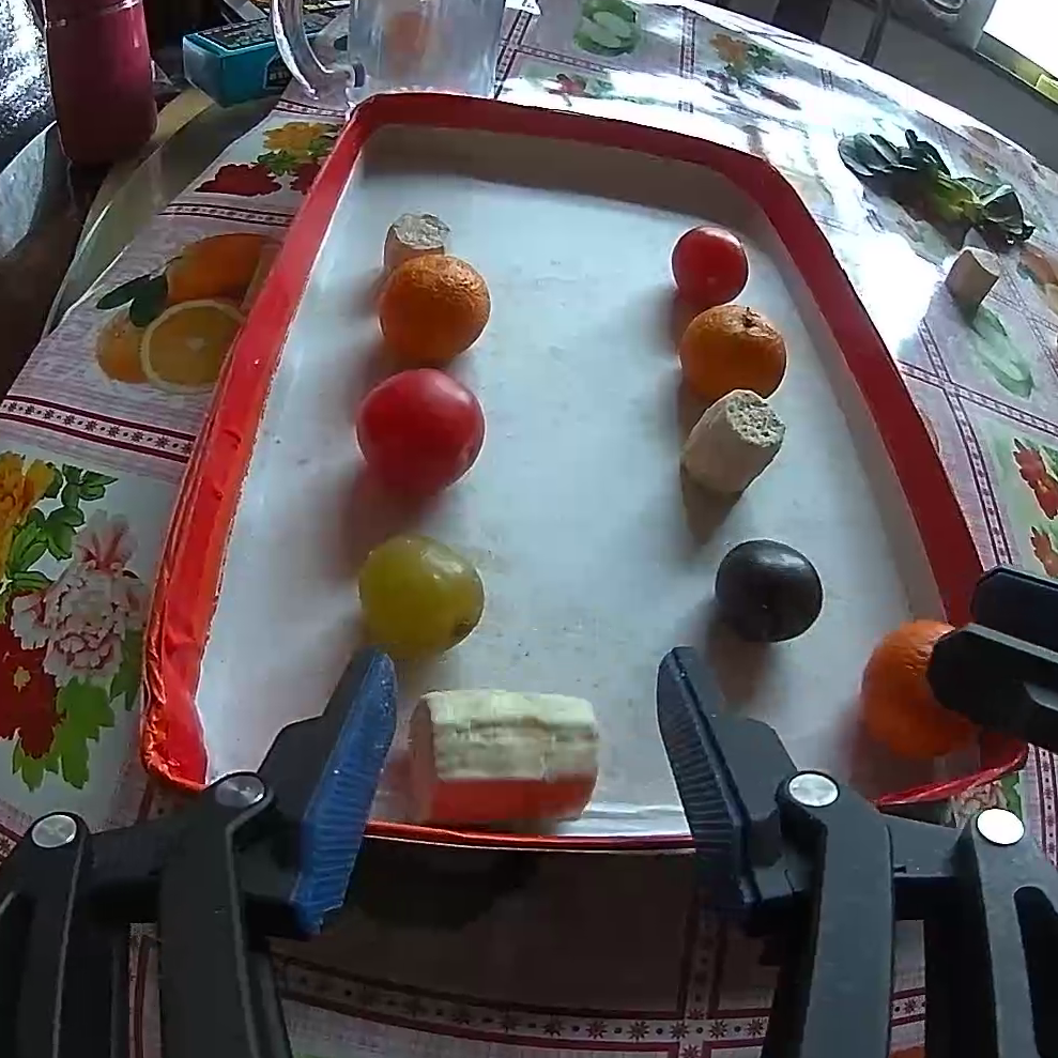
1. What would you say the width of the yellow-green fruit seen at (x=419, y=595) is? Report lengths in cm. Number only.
2.7
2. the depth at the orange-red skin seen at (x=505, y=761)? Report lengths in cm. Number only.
11.4
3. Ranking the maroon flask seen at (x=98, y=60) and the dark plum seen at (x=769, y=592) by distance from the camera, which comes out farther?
maroon flask
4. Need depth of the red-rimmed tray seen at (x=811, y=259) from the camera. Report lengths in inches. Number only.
10.1
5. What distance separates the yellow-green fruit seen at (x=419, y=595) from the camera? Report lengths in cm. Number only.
13.3
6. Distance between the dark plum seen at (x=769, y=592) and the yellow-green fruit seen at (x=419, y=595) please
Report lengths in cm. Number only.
8.1
